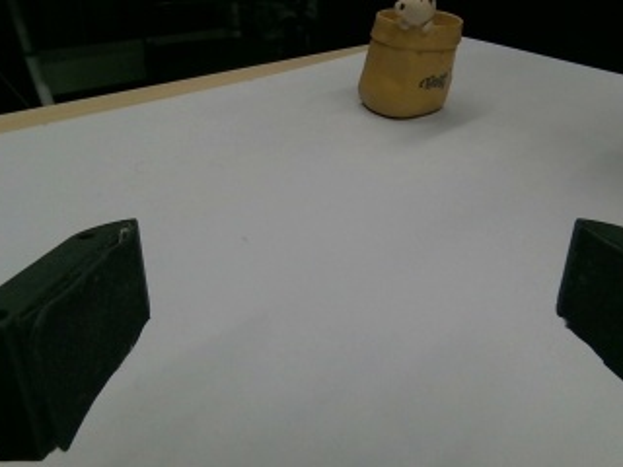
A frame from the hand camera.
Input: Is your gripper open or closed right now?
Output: Your gripper is open, with its two fingers wide apart.
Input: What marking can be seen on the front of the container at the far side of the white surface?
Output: Dark, cursive-style lettering
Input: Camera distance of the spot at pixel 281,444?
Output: 14.5 cm
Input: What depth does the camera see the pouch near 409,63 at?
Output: 34.5 cm
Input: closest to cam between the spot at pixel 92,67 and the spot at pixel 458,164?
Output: the spot at pixel 458,164
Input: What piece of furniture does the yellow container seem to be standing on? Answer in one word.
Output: Table
